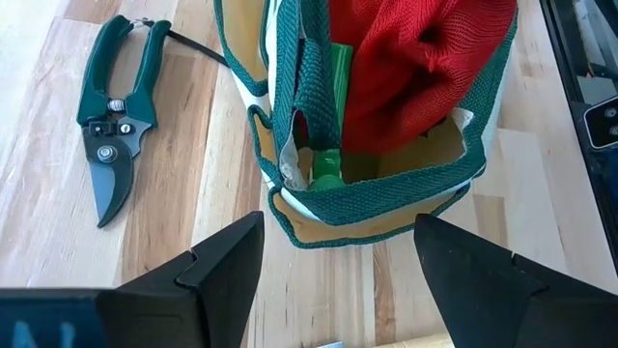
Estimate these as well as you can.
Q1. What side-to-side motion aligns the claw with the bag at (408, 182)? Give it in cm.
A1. Right: 2.4 cm

